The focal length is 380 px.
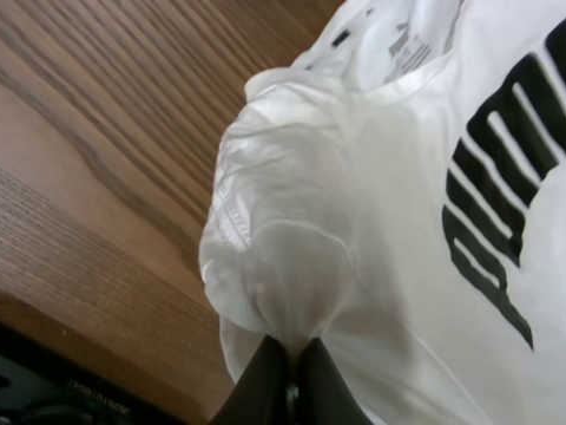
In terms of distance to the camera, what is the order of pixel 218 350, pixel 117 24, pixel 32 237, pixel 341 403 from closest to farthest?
pixel 341 403
pixel 117 24
pixel 32 237
pixel 218 350

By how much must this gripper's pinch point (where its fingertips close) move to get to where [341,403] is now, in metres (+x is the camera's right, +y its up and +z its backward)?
(0.007, 0.004, 0.035)

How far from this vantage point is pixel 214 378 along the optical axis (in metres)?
0.280

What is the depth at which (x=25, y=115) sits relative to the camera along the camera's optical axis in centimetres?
21.6

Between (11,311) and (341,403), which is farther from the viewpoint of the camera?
(11,311)

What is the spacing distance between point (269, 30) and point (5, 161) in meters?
0.169

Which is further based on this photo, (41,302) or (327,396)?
(41,302)

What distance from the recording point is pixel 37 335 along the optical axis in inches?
9.77

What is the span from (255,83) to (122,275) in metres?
0.147

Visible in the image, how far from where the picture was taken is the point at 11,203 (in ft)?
0.741

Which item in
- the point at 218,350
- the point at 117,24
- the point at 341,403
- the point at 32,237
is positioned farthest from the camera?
the point at 218,350

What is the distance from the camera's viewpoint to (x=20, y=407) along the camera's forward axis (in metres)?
0.232

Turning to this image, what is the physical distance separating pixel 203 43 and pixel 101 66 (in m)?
0.058

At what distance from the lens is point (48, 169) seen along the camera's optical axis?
22.5 centimetres

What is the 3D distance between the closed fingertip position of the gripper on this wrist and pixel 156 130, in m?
0.176

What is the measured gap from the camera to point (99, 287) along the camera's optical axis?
0.248 m

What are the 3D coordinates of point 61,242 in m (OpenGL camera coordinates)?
(-0.135, -0.018, -0.237)

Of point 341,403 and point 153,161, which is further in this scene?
point 153,161

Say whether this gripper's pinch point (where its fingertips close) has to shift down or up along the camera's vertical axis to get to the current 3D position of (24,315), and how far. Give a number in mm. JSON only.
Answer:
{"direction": "down", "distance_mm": 31}

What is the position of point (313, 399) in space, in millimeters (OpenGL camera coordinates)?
(5, -31, -63)

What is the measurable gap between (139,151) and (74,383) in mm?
152

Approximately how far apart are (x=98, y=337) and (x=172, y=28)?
7.85 inches

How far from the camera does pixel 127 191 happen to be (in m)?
0.236

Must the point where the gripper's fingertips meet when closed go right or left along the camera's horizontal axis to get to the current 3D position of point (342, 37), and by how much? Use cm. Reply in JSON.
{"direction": "right", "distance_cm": 3.3}

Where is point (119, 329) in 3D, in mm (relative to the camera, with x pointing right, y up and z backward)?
(-109, -78, -257)

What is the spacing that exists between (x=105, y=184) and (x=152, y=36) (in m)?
0.090

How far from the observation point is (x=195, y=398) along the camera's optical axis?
11.08 inches
